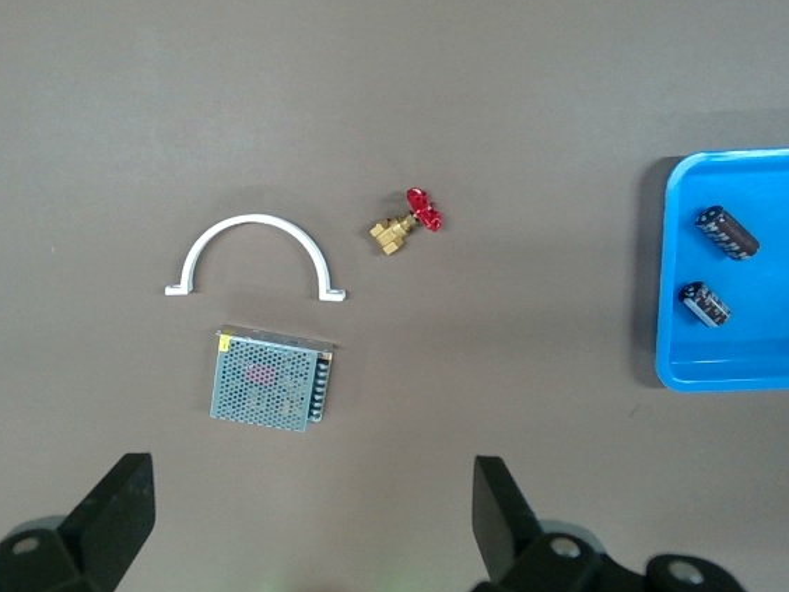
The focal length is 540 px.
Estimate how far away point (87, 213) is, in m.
0.609
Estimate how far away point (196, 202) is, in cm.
60.4
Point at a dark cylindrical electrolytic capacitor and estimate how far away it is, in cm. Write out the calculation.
Location: (721, 226)
Edges: (704, 210), (750, 257)
Apparent size = sqrt((750 - 704)^2 + (257 - 210)^2) = 66 px
Actual size: about 6.9 cm
Depth = focal length * actual size / apparent size = 540 * 6.9 / 66 = 56.5 cm
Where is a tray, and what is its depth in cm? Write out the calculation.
Location: (742, 354)
Edges: (723, 151), (723, 391)
Apparent size = 391 - 151 = 240 px
Actual size: about 26.3 cm
Depth = focal length * actual size / apparent size = 540 * 26.3 / 240 = 59.2 cm
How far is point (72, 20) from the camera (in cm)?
57.1
